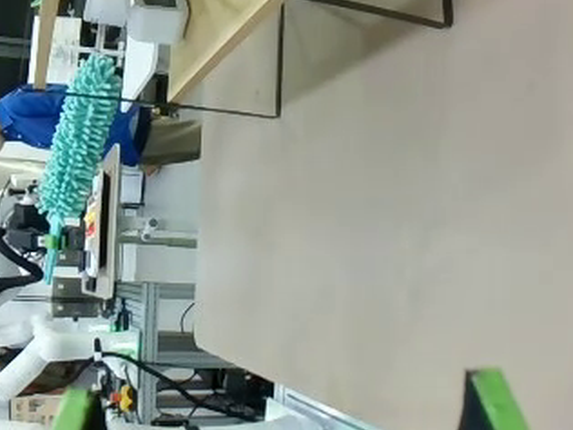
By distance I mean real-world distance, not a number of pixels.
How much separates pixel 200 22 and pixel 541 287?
46.4cm

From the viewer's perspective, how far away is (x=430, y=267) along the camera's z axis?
0.560m

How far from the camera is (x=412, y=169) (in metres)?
0.595

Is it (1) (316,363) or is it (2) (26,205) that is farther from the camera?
(2) (26,205)

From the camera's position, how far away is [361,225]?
0.678 meters

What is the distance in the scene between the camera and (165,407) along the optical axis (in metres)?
2.635

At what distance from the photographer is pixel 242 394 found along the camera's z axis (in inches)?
108.66

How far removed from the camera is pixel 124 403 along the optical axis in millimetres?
2327

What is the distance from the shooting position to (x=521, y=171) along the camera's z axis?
0.459 meters

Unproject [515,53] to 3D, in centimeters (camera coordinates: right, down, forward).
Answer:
(17.5, -12.2, 46.5)

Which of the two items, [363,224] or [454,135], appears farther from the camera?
[363,224]

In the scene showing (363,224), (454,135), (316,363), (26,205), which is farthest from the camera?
(26,205)

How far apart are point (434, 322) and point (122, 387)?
6.656ft

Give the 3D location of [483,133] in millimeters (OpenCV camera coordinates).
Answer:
(157, -64, 500)

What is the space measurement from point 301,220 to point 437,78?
311 millimetres

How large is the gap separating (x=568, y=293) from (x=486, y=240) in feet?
0.313

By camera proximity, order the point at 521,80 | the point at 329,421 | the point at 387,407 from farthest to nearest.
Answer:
the point at 329,421
the point at 387,407
the point at 521,80

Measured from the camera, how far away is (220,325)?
1.097 metres

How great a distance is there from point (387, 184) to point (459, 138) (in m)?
0.118

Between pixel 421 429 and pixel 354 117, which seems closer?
pixel 421 429

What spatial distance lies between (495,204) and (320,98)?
0.354 meters

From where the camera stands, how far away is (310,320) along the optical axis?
0.774 meters

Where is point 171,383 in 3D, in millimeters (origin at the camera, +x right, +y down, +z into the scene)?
(-430, 637, 2372)
